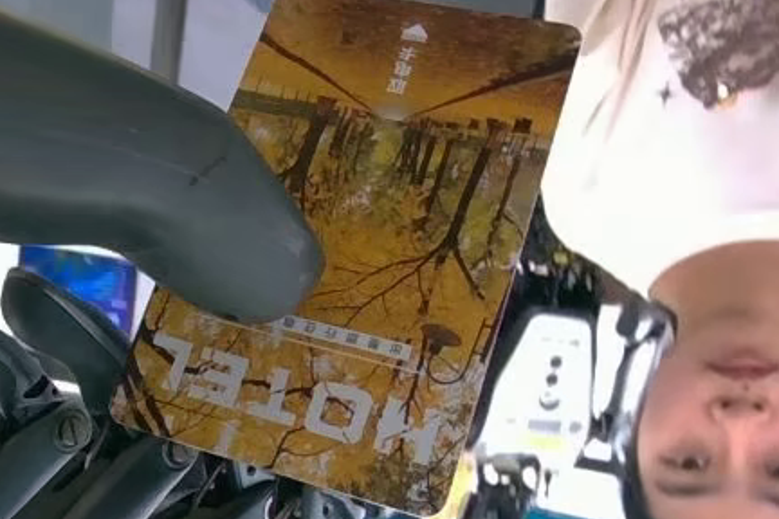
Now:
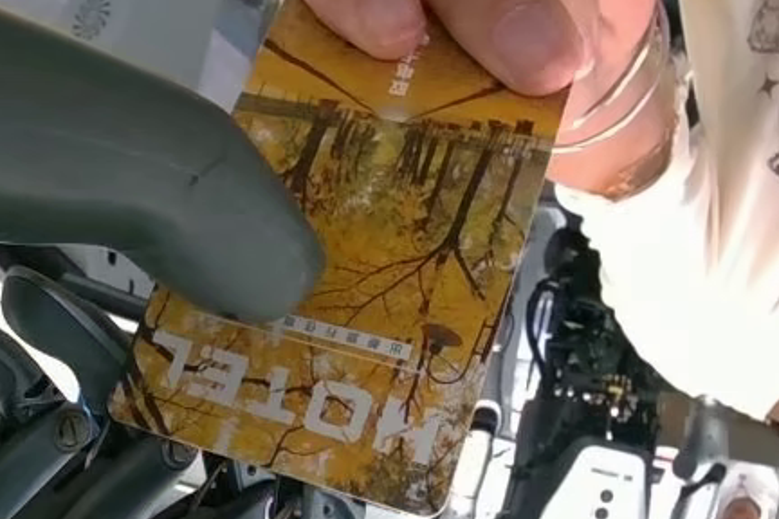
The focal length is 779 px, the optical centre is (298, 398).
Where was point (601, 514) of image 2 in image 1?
[551, 380]
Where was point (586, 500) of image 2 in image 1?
[537, 368]
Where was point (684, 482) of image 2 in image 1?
[627, 341]
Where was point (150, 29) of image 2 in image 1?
out of view
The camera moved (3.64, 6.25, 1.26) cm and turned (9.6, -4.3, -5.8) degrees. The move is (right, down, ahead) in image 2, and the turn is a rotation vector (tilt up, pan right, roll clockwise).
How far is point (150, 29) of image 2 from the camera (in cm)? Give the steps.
Match in image 1: out of view, so can't triangulate
Depth by eye ≈ 137.0 cm
